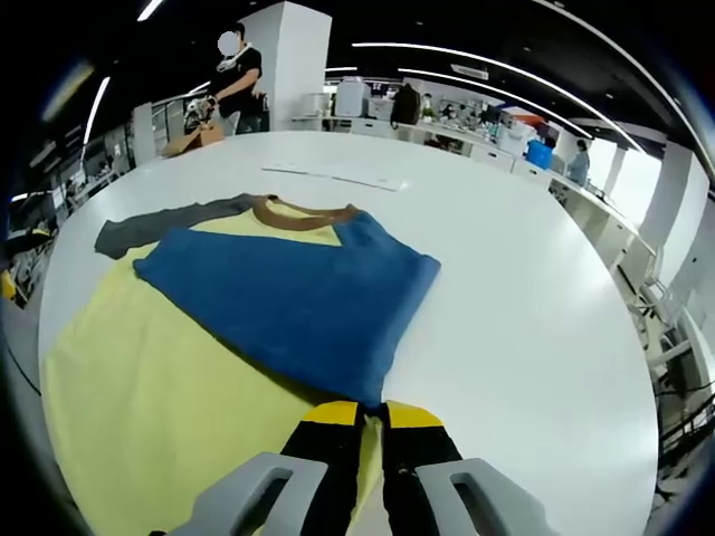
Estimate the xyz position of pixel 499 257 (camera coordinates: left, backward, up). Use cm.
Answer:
(-14.8, -23.4, 3.6)

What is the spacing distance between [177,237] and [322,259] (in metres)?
0.18

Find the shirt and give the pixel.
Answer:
[145, 392]

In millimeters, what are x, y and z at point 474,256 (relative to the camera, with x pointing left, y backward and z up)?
(-113, -232, 35)

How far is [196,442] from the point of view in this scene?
0.271 feet

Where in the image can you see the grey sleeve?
(158,227)

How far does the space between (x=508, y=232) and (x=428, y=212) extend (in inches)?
4.75

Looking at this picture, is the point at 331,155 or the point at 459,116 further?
the point at 459,116

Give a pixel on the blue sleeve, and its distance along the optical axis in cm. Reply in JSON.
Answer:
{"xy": [296, 296], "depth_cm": 15.9}

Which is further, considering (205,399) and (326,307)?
(326,307)

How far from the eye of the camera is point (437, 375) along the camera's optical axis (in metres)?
0.13

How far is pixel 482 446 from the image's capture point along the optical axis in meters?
0.10

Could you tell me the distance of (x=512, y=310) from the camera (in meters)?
0.17

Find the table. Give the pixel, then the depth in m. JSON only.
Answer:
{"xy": [526, 325], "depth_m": 0.157}

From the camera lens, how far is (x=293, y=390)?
0.12 meters

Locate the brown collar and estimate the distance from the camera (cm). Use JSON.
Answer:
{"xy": [302, 212], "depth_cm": 25.8}

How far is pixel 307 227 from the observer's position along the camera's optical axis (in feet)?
0.76

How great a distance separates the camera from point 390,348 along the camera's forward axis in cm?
13.6

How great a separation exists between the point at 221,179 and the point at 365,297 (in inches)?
17.11

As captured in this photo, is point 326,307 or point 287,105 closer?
point 326,307

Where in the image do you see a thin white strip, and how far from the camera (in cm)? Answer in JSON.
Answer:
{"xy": [334, 175], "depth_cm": 38.4}

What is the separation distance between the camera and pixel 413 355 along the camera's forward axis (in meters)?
0.14

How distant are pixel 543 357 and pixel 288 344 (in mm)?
177
